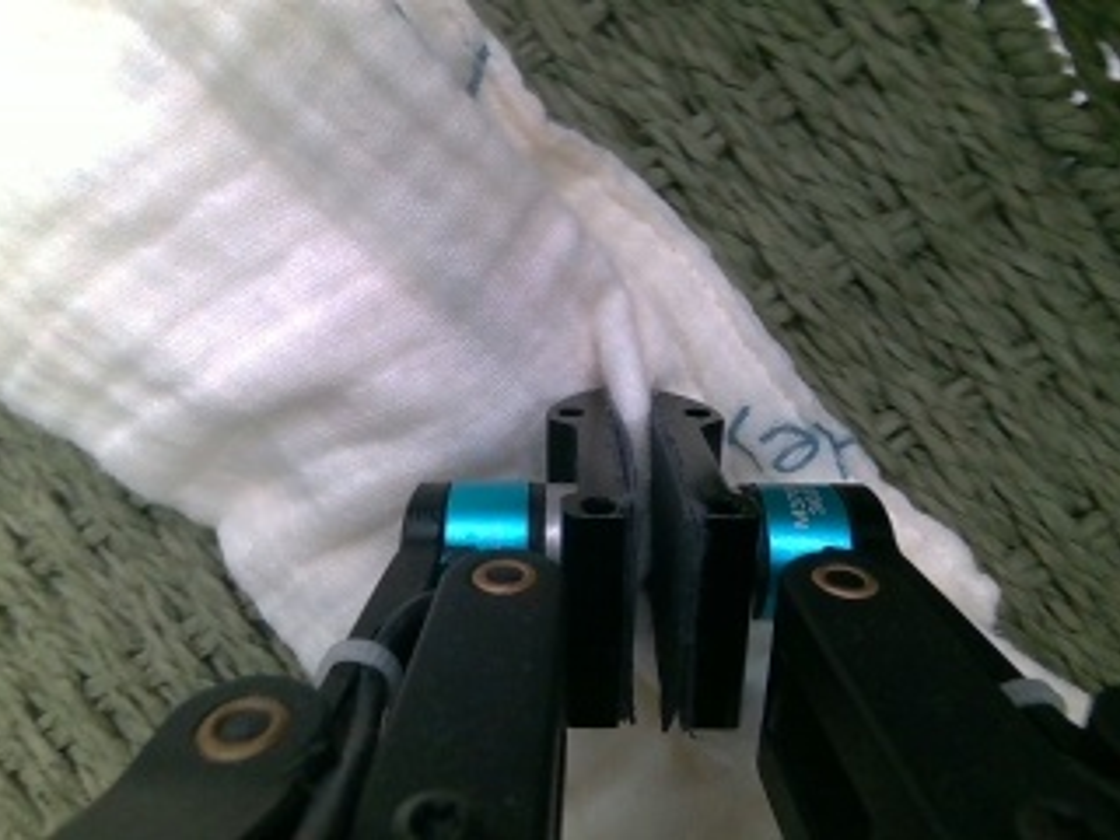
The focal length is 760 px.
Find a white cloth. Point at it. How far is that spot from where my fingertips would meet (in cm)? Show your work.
Where the fingertips would meet: at (618, 469), depth: about 11.4 cm
White cloth: at (236, 222), depth: about 11.2 cm
Ahead = object depth - fingertip depth = 11.2 - 11.4 = -0.2 cm
Right of the fingertips: about -5.7 cm
Down from the fingertips: about -3.7 cm
Total distance = sqrt(ahead^2 + right^2 + down^2) = sqrt((-0.2)^2 + (-5.7)^2 + (-3.7)^2) = 6.8 cm
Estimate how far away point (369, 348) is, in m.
0.114
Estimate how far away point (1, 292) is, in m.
0.113
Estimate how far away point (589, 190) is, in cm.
11.4
